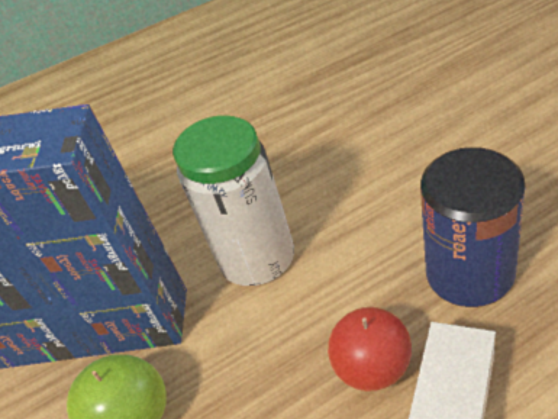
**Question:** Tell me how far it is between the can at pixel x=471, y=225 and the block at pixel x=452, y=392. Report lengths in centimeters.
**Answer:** 11.2 cm

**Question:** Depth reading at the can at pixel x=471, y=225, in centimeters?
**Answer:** 44.4 cm

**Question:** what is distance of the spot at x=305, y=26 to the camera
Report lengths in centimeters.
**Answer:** 83.6 cm

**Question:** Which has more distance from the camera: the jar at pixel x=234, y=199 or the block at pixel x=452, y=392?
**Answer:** The jar

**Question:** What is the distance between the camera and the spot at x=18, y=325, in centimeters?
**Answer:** 53.0 cm

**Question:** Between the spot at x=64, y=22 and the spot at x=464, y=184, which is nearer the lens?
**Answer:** The spot at x=464, y=184

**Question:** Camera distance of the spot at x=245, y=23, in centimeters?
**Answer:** 86.3 cm

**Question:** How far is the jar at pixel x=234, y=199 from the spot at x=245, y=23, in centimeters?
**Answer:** 42.5 cm

